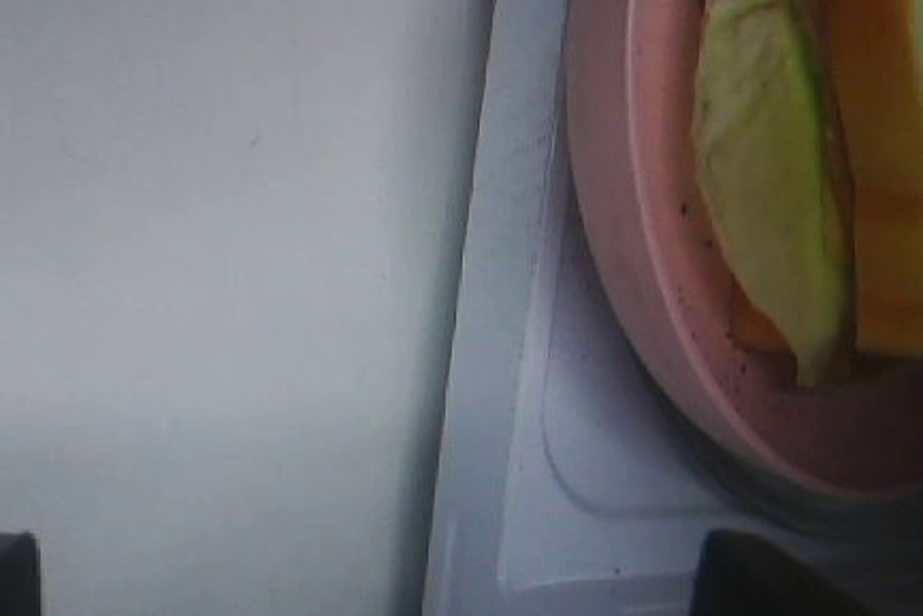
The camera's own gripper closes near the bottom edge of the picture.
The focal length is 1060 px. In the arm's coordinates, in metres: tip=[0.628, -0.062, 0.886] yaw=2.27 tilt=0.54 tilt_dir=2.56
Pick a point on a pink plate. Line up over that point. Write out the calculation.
Pink plate: pixel (885, 433)
Spot straight below the gripper: (43, 351)
Offset right in the picture ≈ 0.203 m
Offset up in the picture ≈ -0.030 m
Picture right, in the arm's axes = (cos(yaw), sin(yaw)) = (cos(2.27), sin(2.27)) = (-0.644, 0.765)
Picture up, in the arm's axes = (-sin(yaw), cos(yaw)) = (-0.765, -0.644)
Move = offset right × picture right + offset up × picture up = 0.203 × (-0.644, 0.765) + (-0.030) × (-0.765, -0.644) = (-0.108, 0.175) m
Target = tip + move = (0.628, -0.062) + (-0.108, 0.175) = (0.520, 0.113) m
Distance to move = √((-0.108)² + 0.175²) = 0.206 m
Lined up before the move (within 0.02 m)? 0.206 ≥ 0.02, so no
